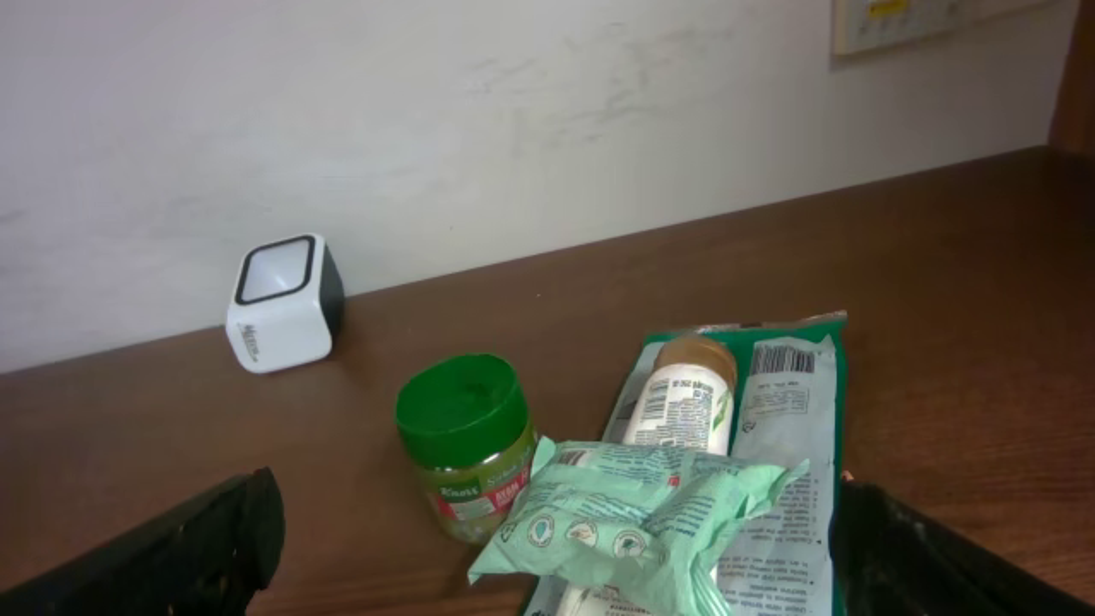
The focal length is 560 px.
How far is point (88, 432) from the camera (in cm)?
49.8
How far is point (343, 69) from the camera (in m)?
0.532
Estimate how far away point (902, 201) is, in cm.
55.9
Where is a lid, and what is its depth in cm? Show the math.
Location: (462, 409)
Endpoints: (400, 436), (520, 388)
Span in pixels = √((520 - 400)² + (436 - 388)²) = 129 px
Real span ≈ 6.1 cm
Distance = focal length × real span / span in pixels = 560 × 6.1 / 129 = 26.5 cm
